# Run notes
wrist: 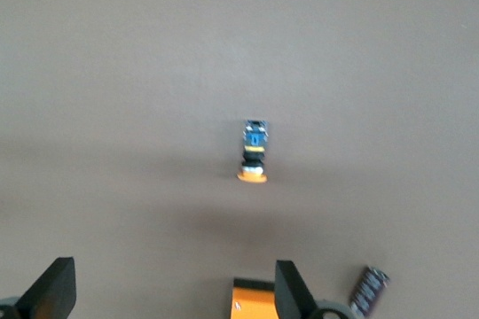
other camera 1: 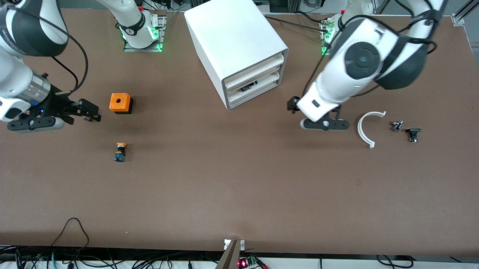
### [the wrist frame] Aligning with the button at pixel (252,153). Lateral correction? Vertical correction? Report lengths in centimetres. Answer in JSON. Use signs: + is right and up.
{"right_cm": 8.0, "up_cm": 1.5}

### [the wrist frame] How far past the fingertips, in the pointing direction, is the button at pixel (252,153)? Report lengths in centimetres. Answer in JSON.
{"value_cm": 28.2}

